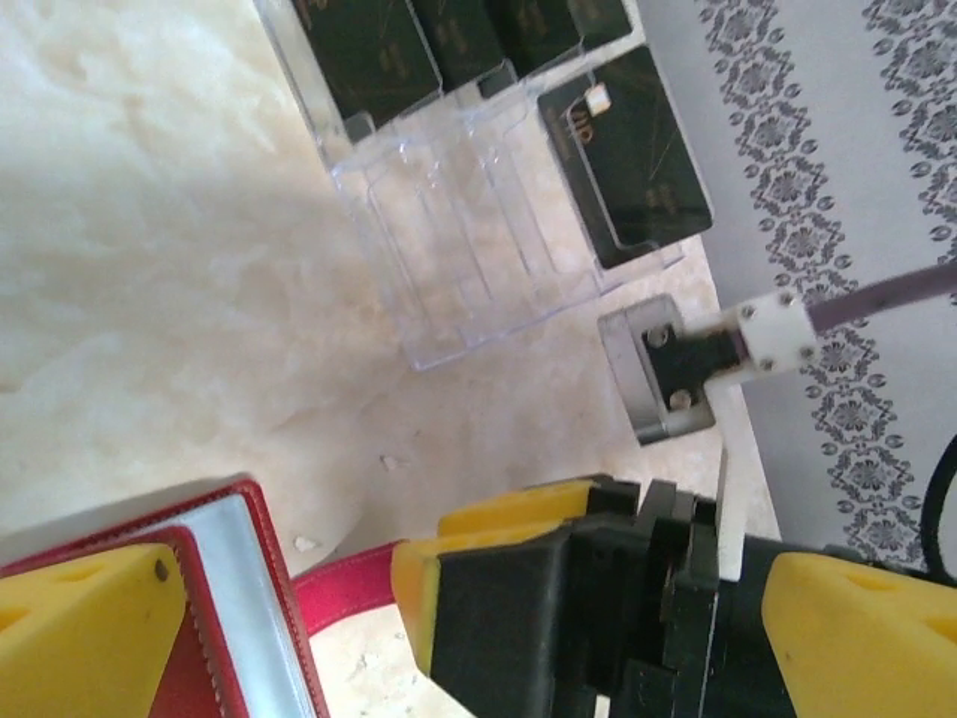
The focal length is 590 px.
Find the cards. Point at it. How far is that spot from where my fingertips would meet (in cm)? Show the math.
Where the fingertips would meet: pixel (473, 578), depth ≈ 9.4 cm
Cards: pixel (628, 150), depth ≈ 26.8 cm
Forward = object depth − fingertip depth = 26.8 − 9.4 = 17.4 cm
Right of the fingertips ≈ 7.2 cm
Down from the fingertips ≈ -13.2 cm
Distance = √(forward² + right² + down²) = √(17.4² + 7.2² + (-13.2)²) = 23.0 cm
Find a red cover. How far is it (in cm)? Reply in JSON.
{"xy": [186, 660], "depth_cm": 17.3}
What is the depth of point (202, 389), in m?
0.205
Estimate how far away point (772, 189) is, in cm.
60.0
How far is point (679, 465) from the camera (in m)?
0.446
